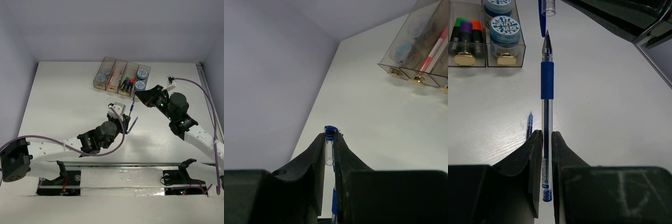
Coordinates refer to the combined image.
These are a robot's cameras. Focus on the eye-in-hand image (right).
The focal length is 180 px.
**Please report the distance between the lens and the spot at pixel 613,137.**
40.6 cm

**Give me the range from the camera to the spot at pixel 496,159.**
31.2 cm

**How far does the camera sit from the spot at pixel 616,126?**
42.3 cm

